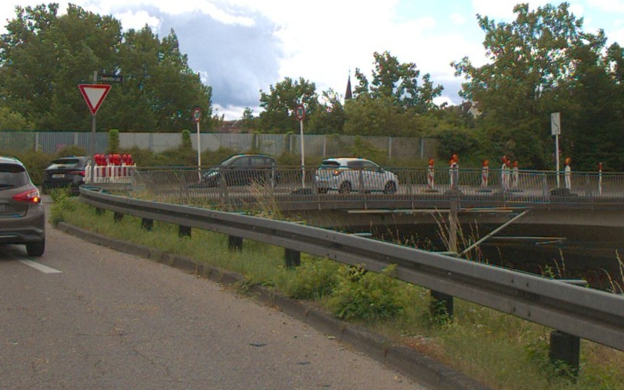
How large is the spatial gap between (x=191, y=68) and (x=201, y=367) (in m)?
66.5

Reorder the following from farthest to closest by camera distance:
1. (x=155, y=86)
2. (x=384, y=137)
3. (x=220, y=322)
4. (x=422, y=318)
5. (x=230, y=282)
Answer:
(x=155, y=86) → (x=384, y=137) → (x=230, y=282) → (x=220, y=322) → (x=422, y=318)

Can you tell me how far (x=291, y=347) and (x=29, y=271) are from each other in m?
6.44

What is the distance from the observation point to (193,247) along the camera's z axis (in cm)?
1502

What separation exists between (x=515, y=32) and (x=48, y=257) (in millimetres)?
48978

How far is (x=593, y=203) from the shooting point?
139 feet

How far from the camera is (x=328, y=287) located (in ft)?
34.0

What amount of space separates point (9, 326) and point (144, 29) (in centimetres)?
6916

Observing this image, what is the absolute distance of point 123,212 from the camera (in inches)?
760

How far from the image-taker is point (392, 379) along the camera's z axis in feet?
24.3

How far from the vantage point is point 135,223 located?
1816 centimetres

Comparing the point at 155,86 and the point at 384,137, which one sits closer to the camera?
the point at 384,137

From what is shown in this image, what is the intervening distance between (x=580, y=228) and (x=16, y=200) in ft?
127

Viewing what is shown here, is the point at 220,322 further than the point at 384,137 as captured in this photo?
No

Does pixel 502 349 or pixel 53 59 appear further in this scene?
pixel 53 59

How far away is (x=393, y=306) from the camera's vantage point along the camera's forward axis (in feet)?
30.3

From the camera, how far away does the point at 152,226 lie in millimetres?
17994

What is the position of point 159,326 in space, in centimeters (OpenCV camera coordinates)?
(-143, 118, 952)

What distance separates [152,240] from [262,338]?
7.39 meters

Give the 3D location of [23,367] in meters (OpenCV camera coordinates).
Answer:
(-2.19, 1.25, 7.64)

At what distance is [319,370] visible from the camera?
302 inches

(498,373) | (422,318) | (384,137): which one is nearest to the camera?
(498,373)

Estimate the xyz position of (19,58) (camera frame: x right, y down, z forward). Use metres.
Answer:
(-21.37, -9.47, 72.85)
